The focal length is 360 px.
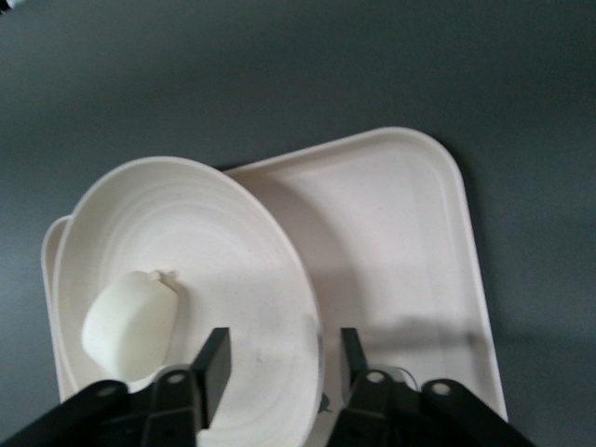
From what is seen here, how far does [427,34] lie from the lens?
18.6cm

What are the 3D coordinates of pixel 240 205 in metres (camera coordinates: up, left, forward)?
(0.011, 0.035, 0.211)

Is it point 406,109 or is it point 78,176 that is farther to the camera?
point 78,176

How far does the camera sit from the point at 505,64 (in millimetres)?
173

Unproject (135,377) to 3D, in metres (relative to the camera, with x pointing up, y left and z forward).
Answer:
(-0.090, 0.097, 0.210)

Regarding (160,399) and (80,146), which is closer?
(160,399)

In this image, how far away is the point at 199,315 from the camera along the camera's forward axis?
23.4 cm

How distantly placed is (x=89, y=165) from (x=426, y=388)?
0.932 ft

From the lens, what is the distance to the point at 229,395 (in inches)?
8.67

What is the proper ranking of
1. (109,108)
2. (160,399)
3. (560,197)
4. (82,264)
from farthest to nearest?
(109,108)
(82,264)
(560,197)
(160,399)

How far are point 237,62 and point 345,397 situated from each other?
20.2cm

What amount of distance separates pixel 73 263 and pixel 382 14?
0.246 meters

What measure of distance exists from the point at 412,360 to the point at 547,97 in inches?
5.74

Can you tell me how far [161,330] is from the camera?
22.3 cm

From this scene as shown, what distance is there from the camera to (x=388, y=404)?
0.344 ft

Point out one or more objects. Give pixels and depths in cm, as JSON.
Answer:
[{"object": "plate", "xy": [214, 234], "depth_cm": 22.6}]

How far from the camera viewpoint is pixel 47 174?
300mm

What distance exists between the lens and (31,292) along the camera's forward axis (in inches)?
12.26
